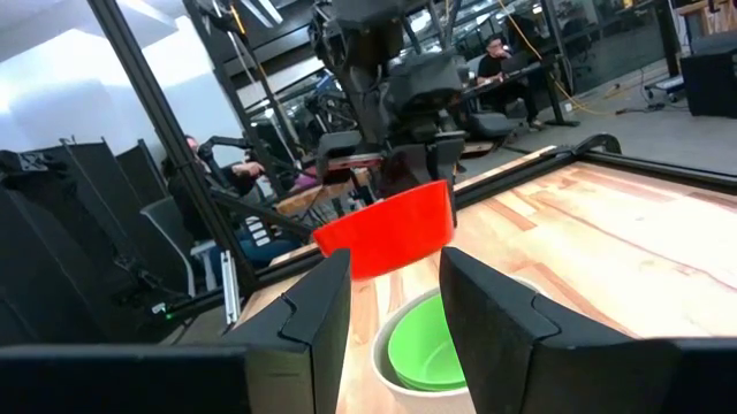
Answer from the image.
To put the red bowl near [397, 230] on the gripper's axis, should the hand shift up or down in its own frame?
down
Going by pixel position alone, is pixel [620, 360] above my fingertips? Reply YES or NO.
NO
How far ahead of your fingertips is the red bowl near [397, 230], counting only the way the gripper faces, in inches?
5.0 in
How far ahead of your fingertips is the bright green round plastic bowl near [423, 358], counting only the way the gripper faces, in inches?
6.7 in
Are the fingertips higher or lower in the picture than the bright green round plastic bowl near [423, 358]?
higher
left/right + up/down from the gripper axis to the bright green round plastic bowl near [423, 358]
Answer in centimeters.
4.0 cm right, then 19.1 cm down
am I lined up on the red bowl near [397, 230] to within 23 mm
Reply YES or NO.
NO
